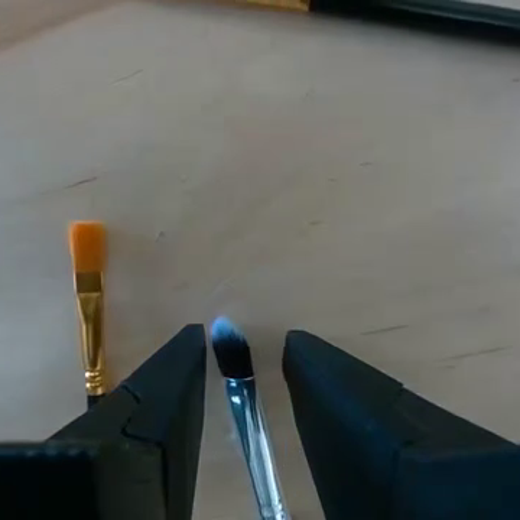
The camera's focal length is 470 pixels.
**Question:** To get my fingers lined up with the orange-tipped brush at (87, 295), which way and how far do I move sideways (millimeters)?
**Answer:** Roughly 38 mm to the left for the orange-tipped brush at (87, 295).

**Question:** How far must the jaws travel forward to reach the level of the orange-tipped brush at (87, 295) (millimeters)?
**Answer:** 6 mm more.

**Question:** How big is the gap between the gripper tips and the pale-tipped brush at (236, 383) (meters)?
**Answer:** About 0.010 m.

